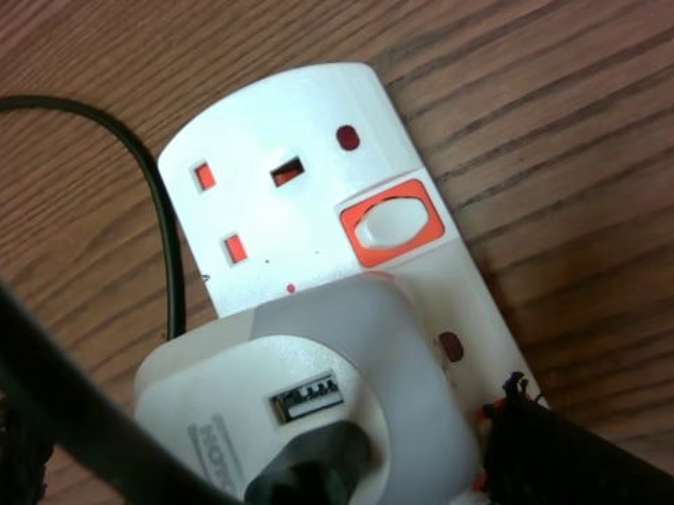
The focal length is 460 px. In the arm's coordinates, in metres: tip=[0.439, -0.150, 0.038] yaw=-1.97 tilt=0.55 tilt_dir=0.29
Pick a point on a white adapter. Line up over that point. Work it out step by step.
White adapter: pixel (308, 366)
Where the gripper would land: (274, 417)
Error right in the picture ≈ 0.010 m
Error up in the picture ≈ 0.014 m
Picture right, in the arm's axes = (cos(yaw), sin(yaw)) = (cos(-1.97), sin(-1.97)) = (-0.389, -0.921)
Picture up, in the arm's axes = (-sin(yaw), cos(yaw)) = (0.921, -0.389)
Move = error right × picture right + error up × picture up = 0.010 × (-0.389, -0.921) + 0.014 × (0.921, -0.389) = (0.009, -0.015) m
New position = tip + move = (0.439, -0.150) + (0.009, -0.015) = (0.448, -0.165) m
Distance to move = √(0.009² + (-0.015)²) = 0.017 m
Lined up before moving (within 0.02 m)? 0.017 < 0.02, so yes
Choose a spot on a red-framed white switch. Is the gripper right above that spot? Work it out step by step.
Red-framed white switch: pixel (393, 229)
Where the gripper would land: (274, 417)
Error right in the picture ≈ 0.020 m
Error up in the picture ≈ 0.039 m
Picture right, in the arm's axes = (cos(yaw), sin(yaw)) = (cos(-1.97), sin(-1.97)) = (-0.389, -0.921)
Picture up, in the arm's axes = (-sin(yaw), cos(yaw)) = (0.921, -0.389)
Move = error right × picture right + error up × picture up = 0.020 × (-0.389, -0.921) + 0.039 × (0.921, -0.389) = (0.028, -0.034) m
New position = tip + move = (0.439, -0.150) + (0.028, -0.034) = (0.467, -0.184) m
Distance to move = √(0.028² + (-0.034)²) = 0.044 m
Lined up (within 0.02 m)? 0.044 ≥ 0.02, so no
